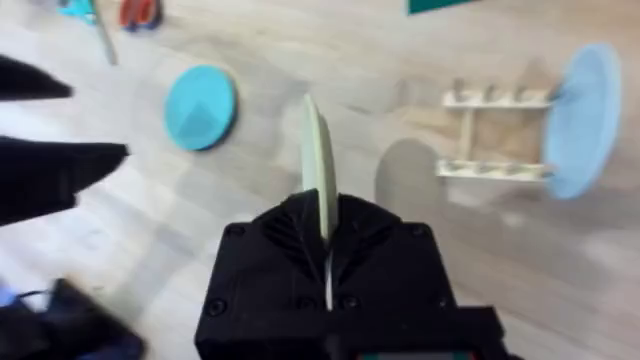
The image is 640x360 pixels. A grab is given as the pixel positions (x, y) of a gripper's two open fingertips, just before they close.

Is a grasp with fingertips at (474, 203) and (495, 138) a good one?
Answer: Yes

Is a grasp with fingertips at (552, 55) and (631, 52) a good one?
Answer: Yes

